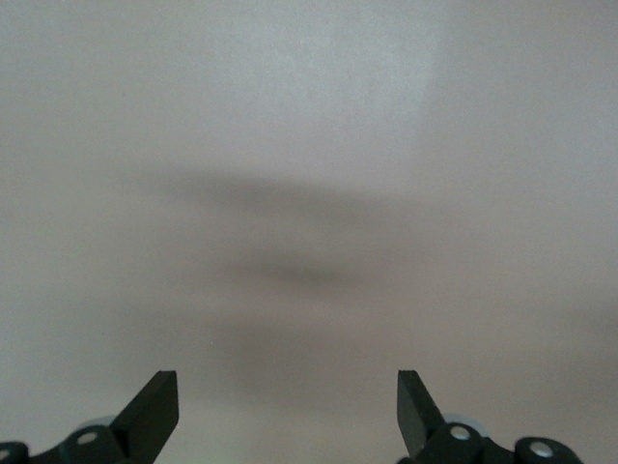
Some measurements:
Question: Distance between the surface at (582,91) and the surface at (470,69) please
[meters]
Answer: 0.126 m.

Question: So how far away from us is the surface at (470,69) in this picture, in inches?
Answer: 15.6 in.

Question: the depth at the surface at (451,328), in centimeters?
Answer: 48.3 cm.

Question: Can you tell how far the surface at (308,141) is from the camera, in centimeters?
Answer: 41.7 cm.

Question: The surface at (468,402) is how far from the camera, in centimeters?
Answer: 51.6 cm.

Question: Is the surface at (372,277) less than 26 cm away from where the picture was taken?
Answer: No.

